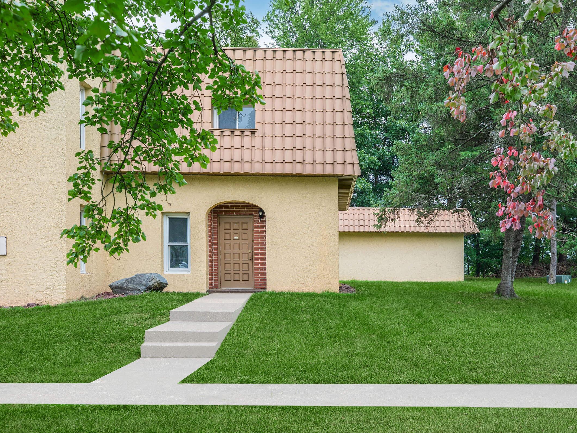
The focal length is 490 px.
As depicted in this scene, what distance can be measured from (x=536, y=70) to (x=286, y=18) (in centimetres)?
3025

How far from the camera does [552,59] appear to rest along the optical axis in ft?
38.5

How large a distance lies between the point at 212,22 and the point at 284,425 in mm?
4057

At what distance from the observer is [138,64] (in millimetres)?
5310

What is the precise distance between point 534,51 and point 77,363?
39.1 ft

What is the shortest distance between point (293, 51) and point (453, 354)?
10.8 meters

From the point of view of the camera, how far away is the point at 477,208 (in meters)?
14.1

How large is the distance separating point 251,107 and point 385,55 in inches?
730

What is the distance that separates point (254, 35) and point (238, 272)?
19.4 meters

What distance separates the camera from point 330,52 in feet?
49.3

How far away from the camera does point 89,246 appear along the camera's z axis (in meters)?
5.27

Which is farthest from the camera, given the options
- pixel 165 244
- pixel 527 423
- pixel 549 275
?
pixel 549 275

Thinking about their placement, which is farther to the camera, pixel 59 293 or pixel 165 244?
pixel 165 244

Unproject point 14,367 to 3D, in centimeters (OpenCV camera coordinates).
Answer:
(-376, 207, 670)

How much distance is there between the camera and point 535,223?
343 cm

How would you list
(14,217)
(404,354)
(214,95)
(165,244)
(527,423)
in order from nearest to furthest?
(527,423)
(214,95)
(404,354)
(14,217)
(165,244)

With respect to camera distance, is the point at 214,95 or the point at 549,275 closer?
the point at 214,95

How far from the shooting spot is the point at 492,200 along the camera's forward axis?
1474 centimetres

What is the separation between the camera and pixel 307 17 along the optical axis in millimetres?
30040

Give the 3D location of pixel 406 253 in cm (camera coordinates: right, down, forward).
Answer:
(569, 177, 2345)

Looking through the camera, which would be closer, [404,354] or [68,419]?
[68,419]

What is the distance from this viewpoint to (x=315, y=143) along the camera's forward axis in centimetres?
1341

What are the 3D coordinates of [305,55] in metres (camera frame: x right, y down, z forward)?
(0.53, -4.98, 15.03)
